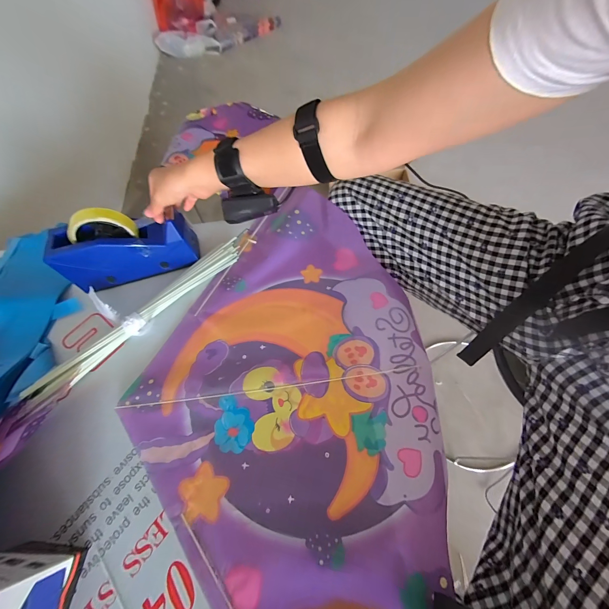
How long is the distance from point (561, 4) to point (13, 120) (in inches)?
96.30

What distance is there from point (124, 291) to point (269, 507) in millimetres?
415

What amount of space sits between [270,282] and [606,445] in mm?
456

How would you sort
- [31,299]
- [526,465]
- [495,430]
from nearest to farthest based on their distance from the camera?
1. [526,465]
2. [31,299]
3. [495,430]

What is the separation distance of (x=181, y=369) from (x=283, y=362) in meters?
0.15

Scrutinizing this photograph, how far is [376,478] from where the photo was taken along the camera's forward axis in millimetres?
338

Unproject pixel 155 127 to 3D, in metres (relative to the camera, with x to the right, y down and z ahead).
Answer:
(-0.858, -1.019, 1.596)

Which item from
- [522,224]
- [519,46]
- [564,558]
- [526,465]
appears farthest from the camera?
[522,224]

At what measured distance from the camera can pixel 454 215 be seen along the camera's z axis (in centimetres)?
42.0

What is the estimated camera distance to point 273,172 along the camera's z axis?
331 mm

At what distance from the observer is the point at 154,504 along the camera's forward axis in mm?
338

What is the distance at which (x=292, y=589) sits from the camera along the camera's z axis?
29.3cm

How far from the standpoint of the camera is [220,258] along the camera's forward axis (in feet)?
1.60

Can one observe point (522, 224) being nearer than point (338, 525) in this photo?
No

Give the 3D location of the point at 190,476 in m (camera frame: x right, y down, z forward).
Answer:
(-0.145, 0.217, 0.350)

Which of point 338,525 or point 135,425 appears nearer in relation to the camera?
point 338,525

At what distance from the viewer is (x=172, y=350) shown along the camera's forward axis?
1.401 feet

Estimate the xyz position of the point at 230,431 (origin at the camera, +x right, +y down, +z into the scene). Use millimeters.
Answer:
(-100, 171, 372)

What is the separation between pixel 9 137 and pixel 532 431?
8.142 feet

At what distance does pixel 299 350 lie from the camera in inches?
16.55

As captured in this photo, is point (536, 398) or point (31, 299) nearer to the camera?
point (536, 398)

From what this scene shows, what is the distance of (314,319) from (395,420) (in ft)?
0.61

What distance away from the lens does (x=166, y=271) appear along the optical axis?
496mm
